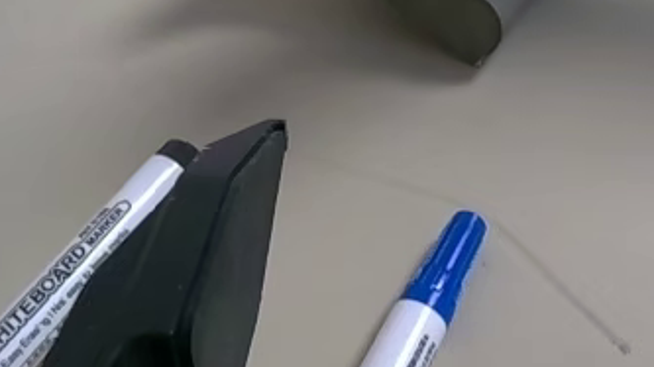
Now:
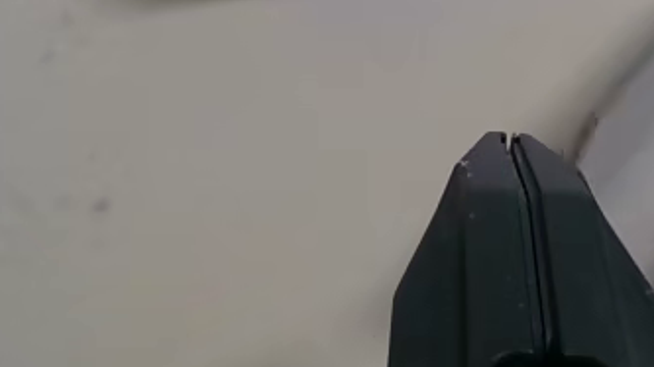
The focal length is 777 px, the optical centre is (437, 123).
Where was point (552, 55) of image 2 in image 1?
out of view
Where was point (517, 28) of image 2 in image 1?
out of view
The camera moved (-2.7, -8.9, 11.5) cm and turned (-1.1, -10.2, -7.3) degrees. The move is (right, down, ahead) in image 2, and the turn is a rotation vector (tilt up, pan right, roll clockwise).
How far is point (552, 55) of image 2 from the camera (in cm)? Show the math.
Match in image 1: out of view, so can't triangulate
Depth ≈ 23.4 cm
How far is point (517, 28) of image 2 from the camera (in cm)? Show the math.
Match in image 1: out of view, so can't triangulate
Depth ≈ 24.4 cm
